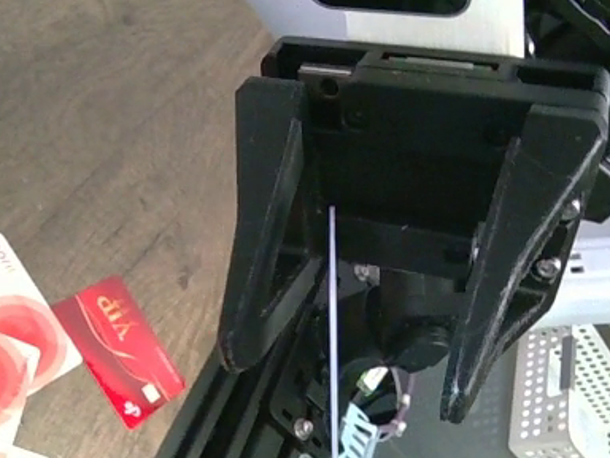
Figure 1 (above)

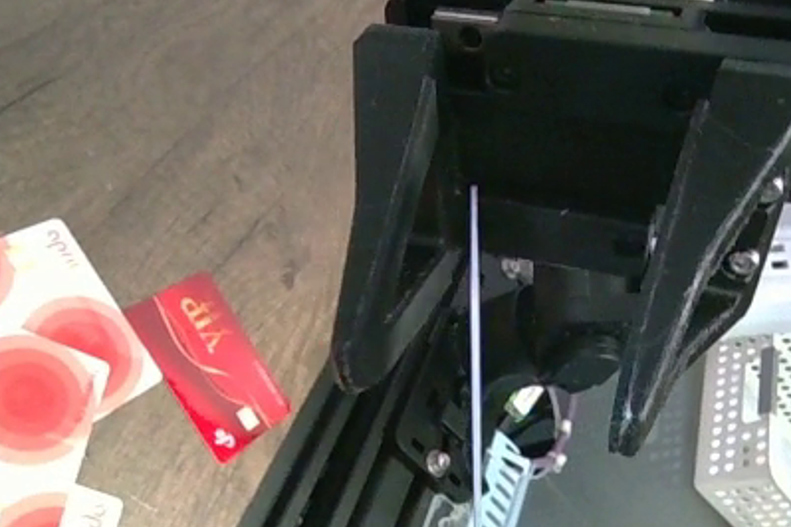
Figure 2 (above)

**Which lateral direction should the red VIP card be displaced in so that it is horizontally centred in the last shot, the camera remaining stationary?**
Right.

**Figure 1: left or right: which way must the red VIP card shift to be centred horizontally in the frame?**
Right.

